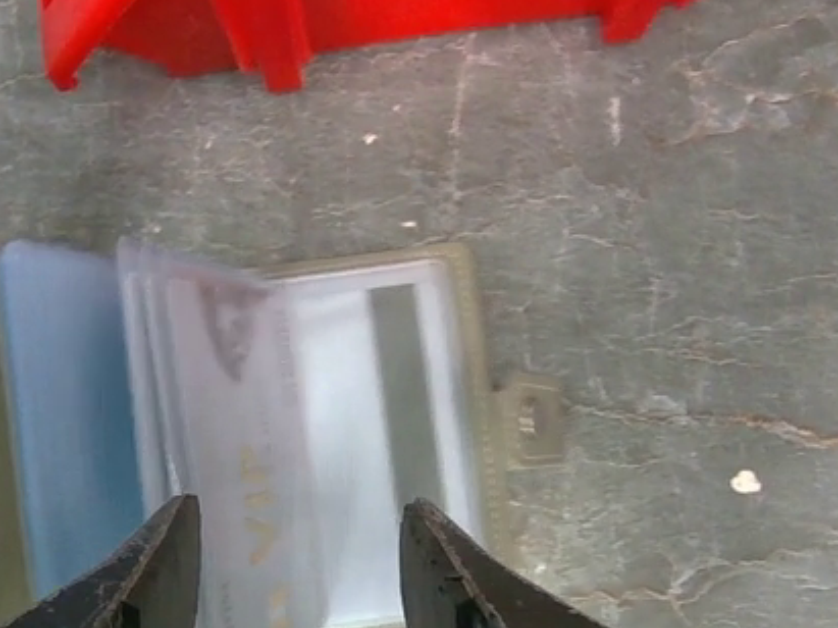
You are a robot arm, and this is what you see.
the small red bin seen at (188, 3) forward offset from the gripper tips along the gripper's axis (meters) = 0.099
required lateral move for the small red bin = left
